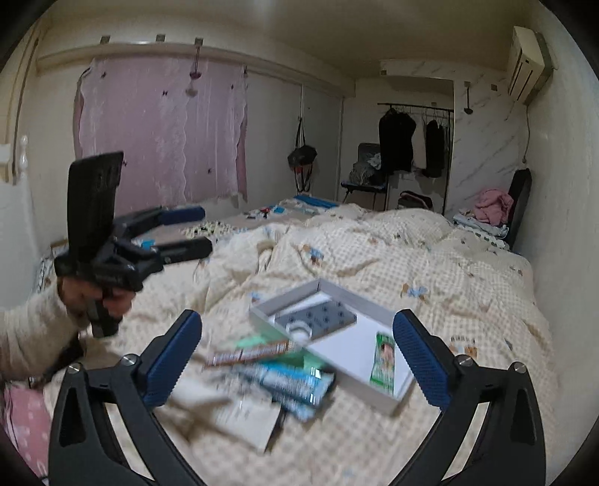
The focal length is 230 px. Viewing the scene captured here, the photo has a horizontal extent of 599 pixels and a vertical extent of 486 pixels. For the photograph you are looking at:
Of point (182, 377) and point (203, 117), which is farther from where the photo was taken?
point (203, 117)

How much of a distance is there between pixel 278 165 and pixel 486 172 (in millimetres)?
2000

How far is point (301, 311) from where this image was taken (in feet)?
1.346

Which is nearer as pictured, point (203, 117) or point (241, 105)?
point (203, 117)

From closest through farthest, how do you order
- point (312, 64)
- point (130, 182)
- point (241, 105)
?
point (130, 182) → point (241, 105) → point (312, 64)

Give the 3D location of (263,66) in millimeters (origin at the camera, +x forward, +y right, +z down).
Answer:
(1566, -303, -1607)

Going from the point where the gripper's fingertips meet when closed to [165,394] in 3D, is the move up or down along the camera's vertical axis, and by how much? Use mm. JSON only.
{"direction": "down", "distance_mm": 20}

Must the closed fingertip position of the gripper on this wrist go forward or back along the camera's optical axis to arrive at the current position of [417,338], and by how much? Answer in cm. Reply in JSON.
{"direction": "back", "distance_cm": 4.6}

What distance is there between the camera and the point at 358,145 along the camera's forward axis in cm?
270.2

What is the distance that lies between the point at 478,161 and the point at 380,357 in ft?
6.781

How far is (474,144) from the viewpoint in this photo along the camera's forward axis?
55.78 inches

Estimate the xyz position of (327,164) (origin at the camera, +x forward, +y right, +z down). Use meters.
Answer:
(2.803, 0.383, -1.058)

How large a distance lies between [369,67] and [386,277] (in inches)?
101.95

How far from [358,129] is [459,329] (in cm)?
285.0

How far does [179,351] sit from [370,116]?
305.0 centimetres

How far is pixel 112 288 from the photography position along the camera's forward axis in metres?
0.139

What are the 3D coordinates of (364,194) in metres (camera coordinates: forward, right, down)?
(2.597, 0.782, -0.624)

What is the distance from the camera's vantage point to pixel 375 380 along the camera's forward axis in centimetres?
26.2

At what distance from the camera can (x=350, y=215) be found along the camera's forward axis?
1.310m

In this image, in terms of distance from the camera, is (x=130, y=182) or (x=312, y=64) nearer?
(x=130, y=182)

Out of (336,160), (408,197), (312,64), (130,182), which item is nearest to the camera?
(130,182)

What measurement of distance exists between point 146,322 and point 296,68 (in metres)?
2.321

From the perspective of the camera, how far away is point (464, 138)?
4.836 feet

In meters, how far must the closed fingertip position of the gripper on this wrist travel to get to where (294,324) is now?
0.258

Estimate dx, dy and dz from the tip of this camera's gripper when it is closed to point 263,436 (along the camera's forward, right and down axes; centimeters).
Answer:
(4.2, -3.6, 15.4)

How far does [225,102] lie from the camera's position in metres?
1.498

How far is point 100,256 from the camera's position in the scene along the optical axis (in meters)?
0.137
